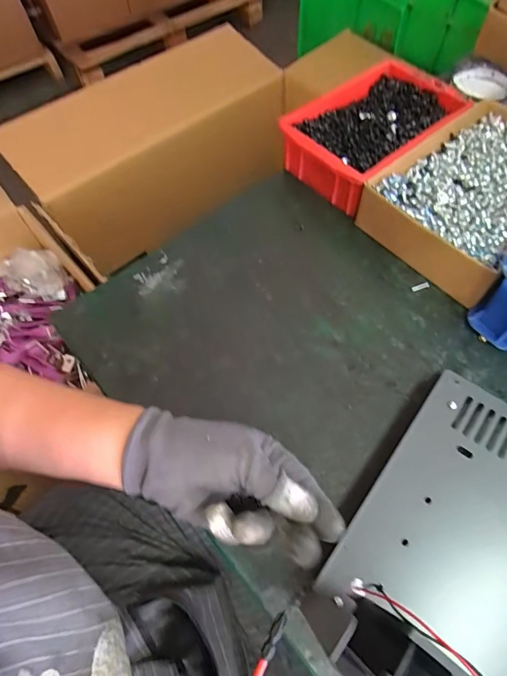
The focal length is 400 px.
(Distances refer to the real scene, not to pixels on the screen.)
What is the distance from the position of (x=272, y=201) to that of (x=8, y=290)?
0.547 metres

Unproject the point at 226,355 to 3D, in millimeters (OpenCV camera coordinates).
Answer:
(-26, 17, 385)

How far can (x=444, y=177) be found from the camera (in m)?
0.441

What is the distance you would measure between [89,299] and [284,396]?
8.99 inches

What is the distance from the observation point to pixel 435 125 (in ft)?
1.468

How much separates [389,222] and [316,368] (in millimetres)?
184

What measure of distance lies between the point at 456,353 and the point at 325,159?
24.4 centimetres

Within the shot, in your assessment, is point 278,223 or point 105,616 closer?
point 105,616

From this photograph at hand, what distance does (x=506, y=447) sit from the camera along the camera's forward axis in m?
0.317

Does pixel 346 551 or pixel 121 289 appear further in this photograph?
pixel 121 289

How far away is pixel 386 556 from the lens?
283mm

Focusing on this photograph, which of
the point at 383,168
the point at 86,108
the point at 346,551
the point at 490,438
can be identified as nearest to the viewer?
the point at 346,551

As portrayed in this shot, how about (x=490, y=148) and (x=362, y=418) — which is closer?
(x=362, y=418)

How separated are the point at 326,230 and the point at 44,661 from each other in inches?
17.01

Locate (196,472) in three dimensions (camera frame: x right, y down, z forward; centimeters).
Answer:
(-3.7, 8.9, 26.2)

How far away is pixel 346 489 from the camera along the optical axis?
31.8cm

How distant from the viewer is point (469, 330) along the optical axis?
38.3 cm

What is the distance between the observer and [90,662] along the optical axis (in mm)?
231

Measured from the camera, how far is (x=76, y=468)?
28.8 cm

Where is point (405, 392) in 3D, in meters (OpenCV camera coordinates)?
(0.138, 0.050, 0.357)

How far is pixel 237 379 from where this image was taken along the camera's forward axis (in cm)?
37.3

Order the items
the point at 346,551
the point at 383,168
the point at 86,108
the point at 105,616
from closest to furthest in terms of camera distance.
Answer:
the point at 105,616
the point at 346,551
the point at 383,168
the point at 86,108

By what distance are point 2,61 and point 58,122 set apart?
1.464 metres
